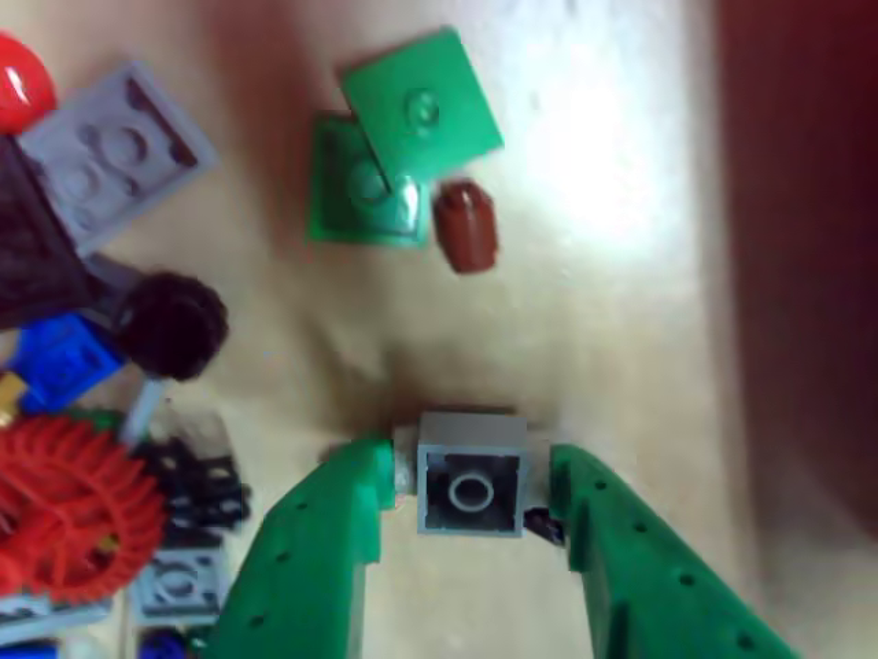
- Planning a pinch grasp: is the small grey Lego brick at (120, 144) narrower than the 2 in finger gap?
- Yes
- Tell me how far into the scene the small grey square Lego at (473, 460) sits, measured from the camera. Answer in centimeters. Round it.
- Approx. 11 cm
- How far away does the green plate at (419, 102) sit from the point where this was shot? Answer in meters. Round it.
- Approx. 0.10 m
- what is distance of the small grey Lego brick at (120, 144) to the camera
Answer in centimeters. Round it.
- Approx. 10 cm
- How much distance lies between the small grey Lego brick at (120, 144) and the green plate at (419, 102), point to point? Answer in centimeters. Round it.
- Approx. 6 cm
